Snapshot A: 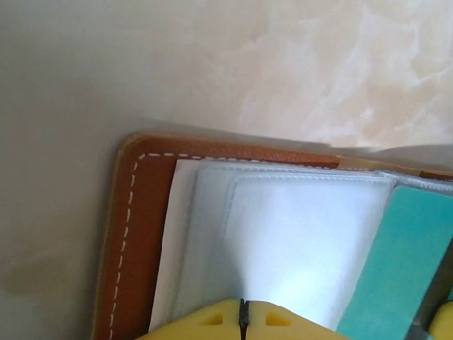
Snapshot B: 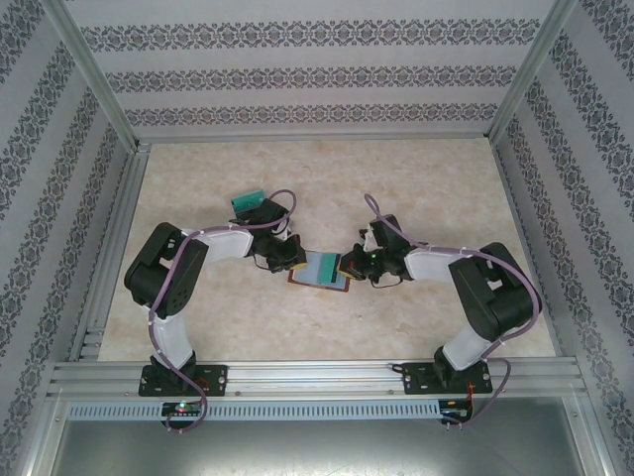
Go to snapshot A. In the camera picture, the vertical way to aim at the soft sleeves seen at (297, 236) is up.
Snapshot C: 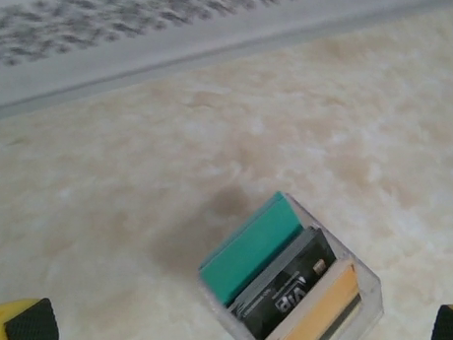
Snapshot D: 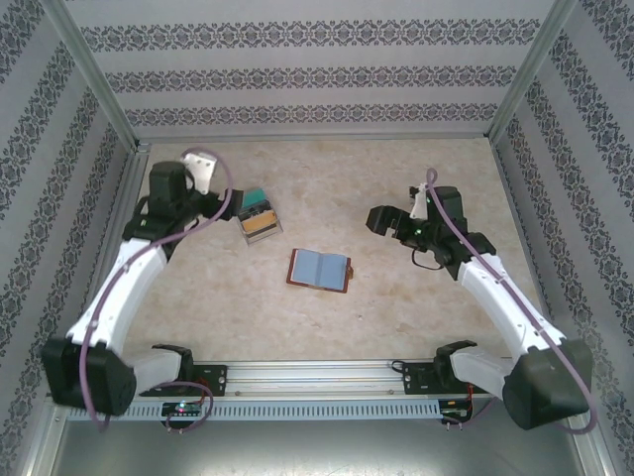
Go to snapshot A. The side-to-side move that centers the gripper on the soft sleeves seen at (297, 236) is 13 mm right.
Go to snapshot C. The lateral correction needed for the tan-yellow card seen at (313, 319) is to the right.
